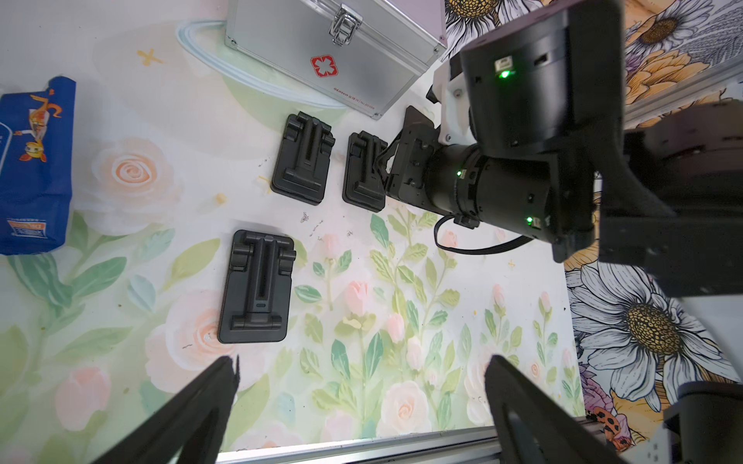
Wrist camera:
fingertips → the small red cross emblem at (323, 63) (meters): 0.383
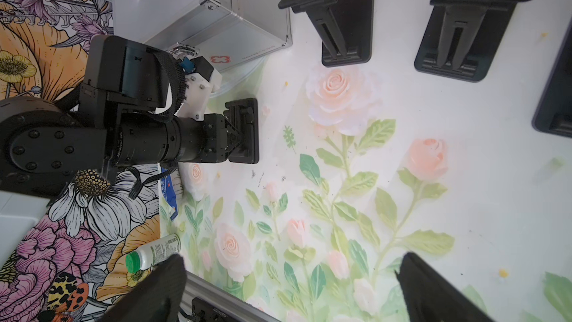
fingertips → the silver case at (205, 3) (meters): 0.253
